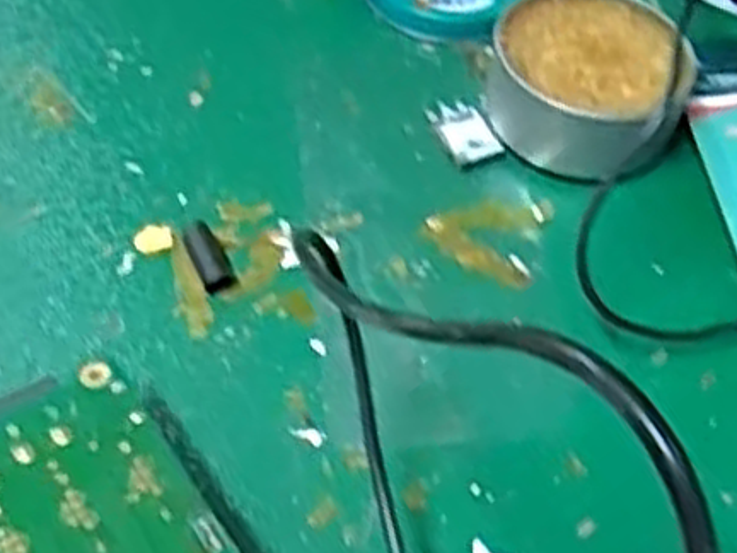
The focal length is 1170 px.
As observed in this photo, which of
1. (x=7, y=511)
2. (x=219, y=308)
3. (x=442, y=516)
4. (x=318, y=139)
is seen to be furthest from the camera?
(x=318, y=139)

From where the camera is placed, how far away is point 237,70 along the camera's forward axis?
0.410 metres

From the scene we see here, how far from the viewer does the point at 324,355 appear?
13.31 inches

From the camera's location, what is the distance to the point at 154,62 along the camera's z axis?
16.27 inches

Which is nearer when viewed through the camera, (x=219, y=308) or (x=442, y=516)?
(x=442, y=516)

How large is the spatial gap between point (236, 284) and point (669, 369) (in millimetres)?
129

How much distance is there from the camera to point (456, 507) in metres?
0.309

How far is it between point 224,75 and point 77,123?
0.053 metres

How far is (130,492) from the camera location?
11.03 inches

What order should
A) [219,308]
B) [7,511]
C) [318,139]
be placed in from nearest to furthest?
[7,511], [219,308], [318,139]

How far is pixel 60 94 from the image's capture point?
39.7 centimetres

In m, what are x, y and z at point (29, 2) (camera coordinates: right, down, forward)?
(-0.120, -0.097, 0.425)

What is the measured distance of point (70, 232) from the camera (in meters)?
0.363

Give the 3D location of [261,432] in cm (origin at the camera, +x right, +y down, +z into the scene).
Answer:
(-2.9, 4.2, 32.0)

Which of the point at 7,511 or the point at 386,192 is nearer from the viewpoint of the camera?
the point at 7,511

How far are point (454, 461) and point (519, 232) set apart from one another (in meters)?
0.083

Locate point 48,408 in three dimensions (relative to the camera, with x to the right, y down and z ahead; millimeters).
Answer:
(-79, 33, 297)

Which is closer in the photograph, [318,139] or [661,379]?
[661,379]

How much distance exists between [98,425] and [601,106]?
17.6 cm

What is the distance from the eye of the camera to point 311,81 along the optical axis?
40.5 cm

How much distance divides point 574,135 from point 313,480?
0.136m

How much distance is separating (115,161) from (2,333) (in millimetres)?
69

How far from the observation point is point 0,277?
1.157 feet
